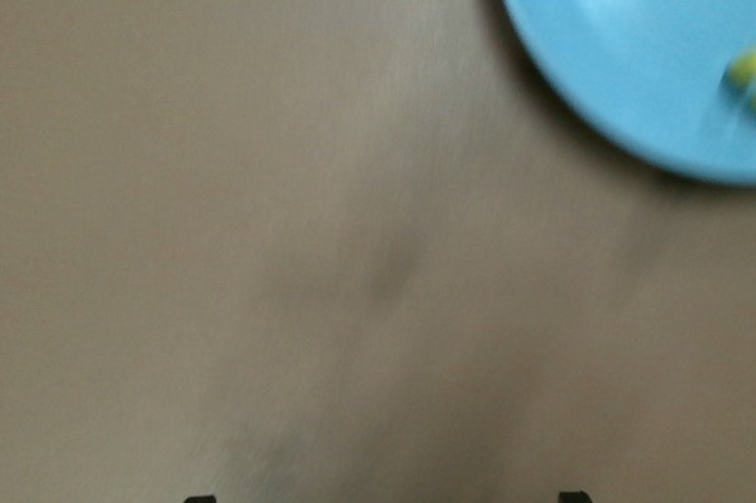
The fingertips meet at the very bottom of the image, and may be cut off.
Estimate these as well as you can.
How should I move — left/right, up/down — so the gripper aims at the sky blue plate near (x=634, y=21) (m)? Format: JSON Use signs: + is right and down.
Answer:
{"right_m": 0.090, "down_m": -0.155}
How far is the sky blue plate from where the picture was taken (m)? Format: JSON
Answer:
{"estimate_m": 0.216}
